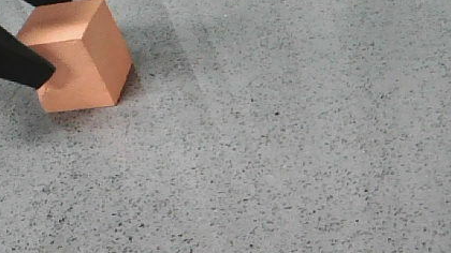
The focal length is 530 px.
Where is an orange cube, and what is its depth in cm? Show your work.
Position in the image: (77, 35)
Edges: (59, 4), (95, 106)
Size in pixels = sqrt((95 - 59)^2 + (106 - 4)^2) = 108 px
Physical size: about 8.2 cm
Distance = focal length * physical size / size in pixels = 530 * 8.2 / 108 = 40.2 cm
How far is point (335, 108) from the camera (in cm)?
36.9
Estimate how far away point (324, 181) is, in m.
0.324
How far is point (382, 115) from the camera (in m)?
0.355
